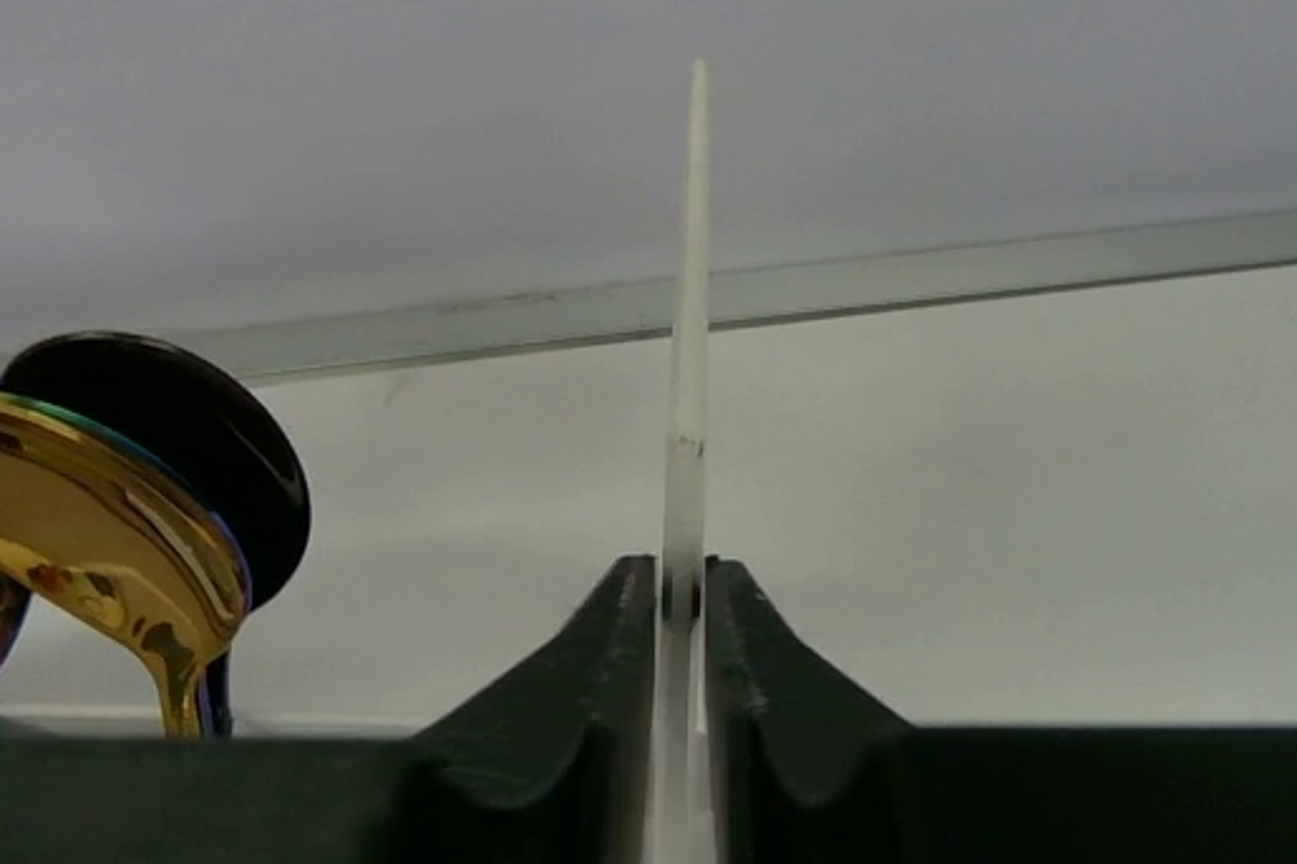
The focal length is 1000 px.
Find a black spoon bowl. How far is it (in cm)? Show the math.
Position in the image: (182, 434)
Edges: (64, 336), (306, 548)
Size in pixels = sqrt((306 - 64)^2 + (548 - 336)^2) = 322 px
Real size ≈ 4.0 cm
Distance = focal length * real size / size in pixels = 1000 * 4.0 / 322 = 12.4 cm
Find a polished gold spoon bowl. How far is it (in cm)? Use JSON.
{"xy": [69, 510], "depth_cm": 11.2}
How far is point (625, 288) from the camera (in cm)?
34.8
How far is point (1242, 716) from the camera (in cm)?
26.1
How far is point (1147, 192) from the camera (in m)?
0.330
